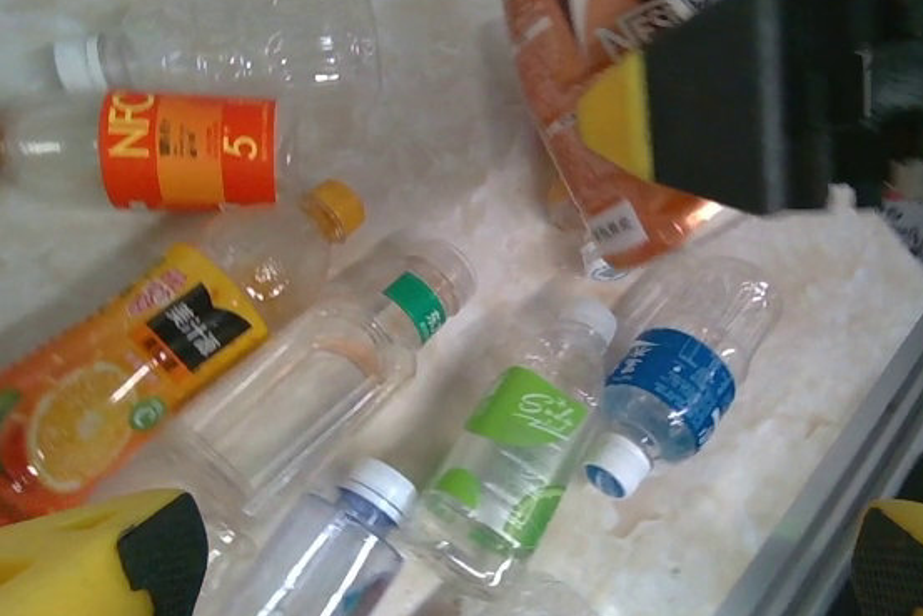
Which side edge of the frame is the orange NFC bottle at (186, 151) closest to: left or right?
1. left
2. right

1

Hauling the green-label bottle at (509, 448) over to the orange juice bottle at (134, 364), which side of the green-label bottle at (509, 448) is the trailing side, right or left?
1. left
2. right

2

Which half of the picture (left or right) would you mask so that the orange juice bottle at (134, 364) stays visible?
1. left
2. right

2

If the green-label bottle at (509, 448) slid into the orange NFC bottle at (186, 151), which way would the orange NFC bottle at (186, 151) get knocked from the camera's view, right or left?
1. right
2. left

2

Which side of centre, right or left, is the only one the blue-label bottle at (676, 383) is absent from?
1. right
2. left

2

